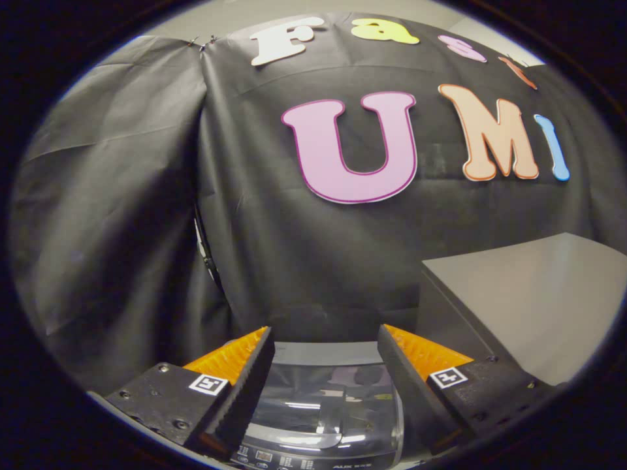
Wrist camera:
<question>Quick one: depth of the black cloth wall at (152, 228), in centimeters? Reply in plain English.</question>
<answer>The depth of the black cloth wall at (152, 228) is 35.2 cm.</answer>
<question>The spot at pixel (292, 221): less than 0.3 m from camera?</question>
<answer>no</answer>
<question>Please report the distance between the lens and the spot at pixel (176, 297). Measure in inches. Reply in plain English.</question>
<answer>The spot at pixel (176, 297) is at a depth of 15.8 in.</answer>
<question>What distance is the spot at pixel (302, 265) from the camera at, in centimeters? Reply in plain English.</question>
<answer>The camera is separated from the spot at pixel (302, 265) by 51.7 cm.</answer>
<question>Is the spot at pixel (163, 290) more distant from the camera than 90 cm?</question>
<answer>no</answer>
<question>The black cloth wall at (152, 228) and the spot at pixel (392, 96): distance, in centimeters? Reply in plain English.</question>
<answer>distance from the black cloth wall at (152, 228) to the spot at pixel (392, 96) is roughly 60.7 cm</answer>
